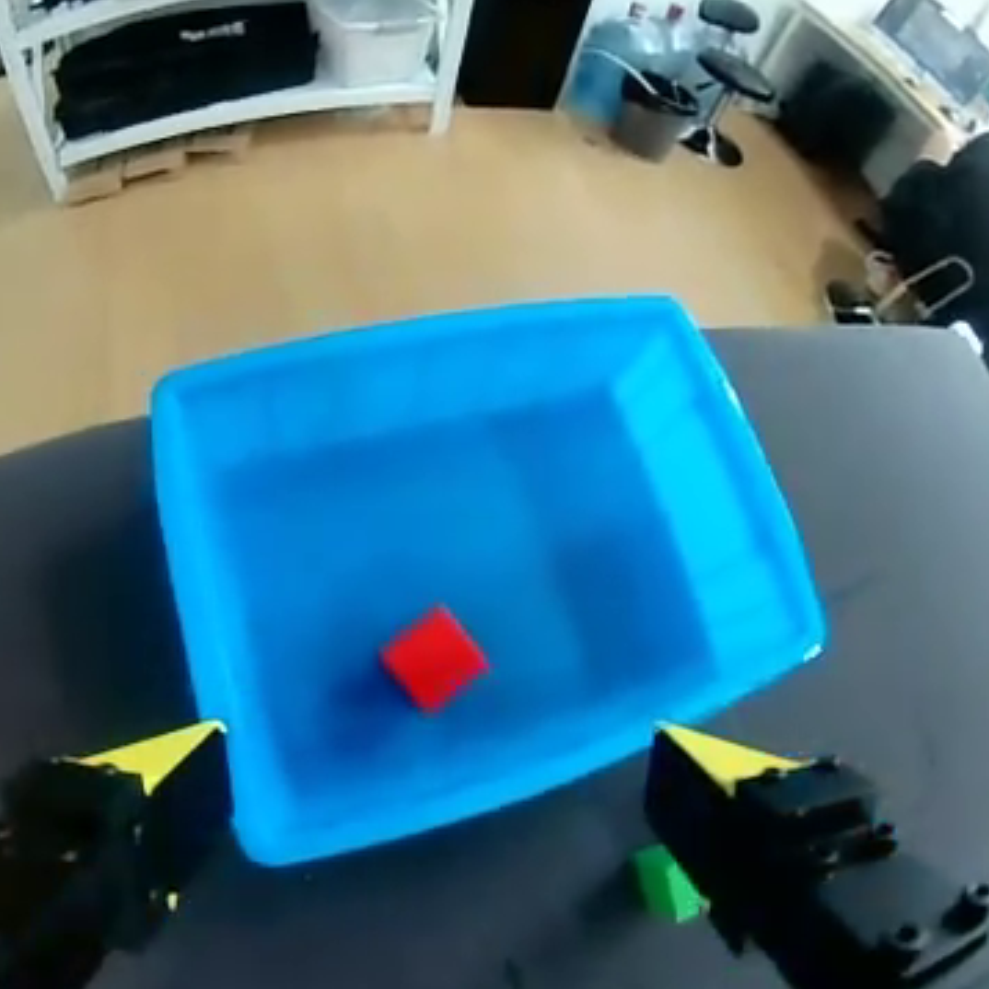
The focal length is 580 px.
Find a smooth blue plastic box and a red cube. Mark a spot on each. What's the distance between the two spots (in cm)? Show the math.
Smooth blue plastic box: at (606, 509), depth ≈ 27.2 cm
Red cube: at (432, 658), depth ≈ 20.6 cm
Gap across the image ≈ 10.0 cm
Depth gap = 27.2 - 20.6 = 6.6 cm
Straight-line distance = sqrt(gap across the image^2 + depth gap^2) = sqrt(10.0^2 + 6.6^2) = 12.0 cm
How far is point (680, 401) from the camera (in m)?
0.248
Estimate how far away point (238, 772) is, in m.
0.149
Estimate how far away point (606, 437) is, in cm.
28.5
